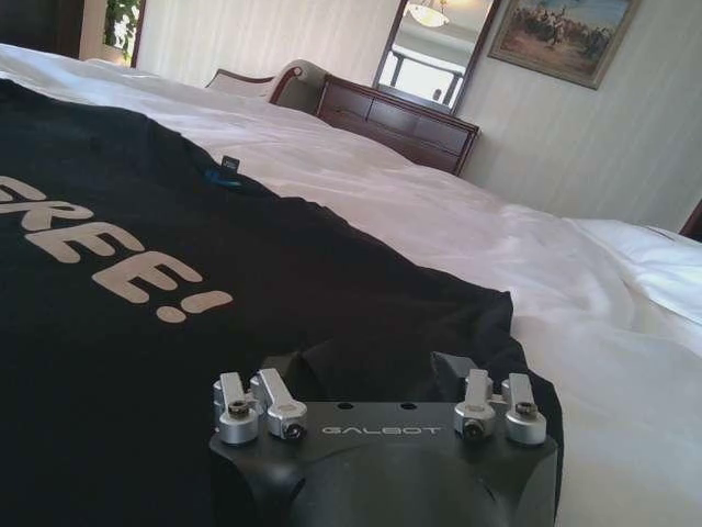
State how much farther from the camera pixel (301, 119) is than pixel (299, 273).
1.05 m
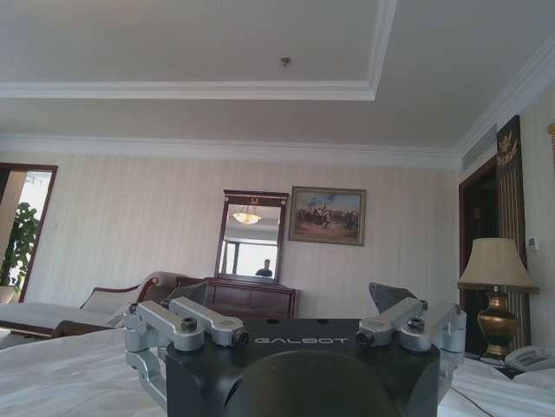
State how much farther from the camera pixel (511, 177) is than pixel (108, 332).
1.01 m
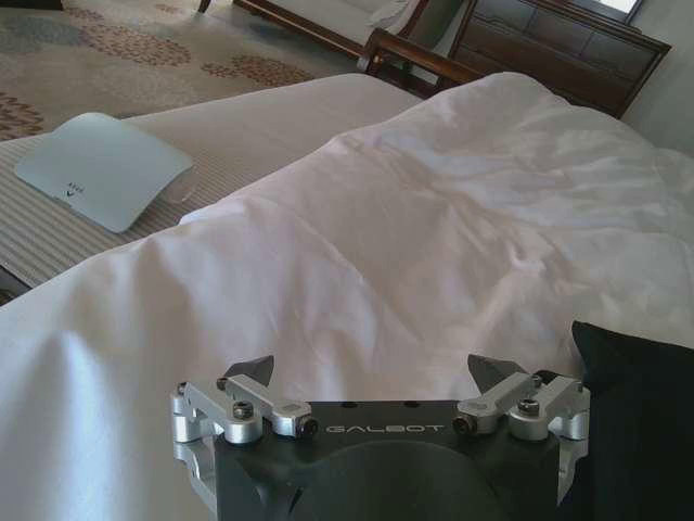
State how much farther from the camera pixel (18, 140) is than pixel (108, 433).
0.43 m
